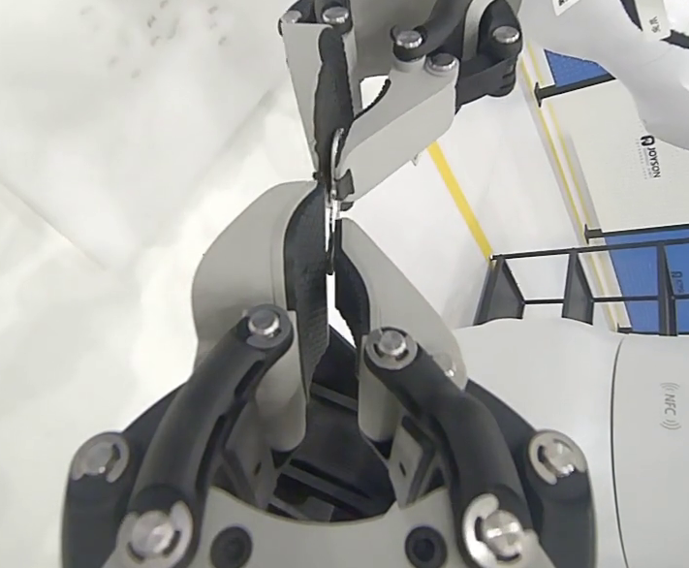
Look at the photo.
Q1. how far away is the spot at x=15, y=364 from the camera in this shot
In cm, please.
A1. 19.0cm

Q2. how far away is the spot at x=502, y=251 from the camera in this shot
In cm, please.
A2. 306.8cm

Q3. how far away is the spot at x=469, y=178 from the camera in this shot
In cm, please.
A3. 265.7cm

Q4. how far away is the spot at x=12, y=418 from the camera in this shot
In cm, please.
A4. 19.0cm

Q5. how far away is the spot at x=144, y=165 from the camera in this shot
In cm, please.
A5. 23.3cm

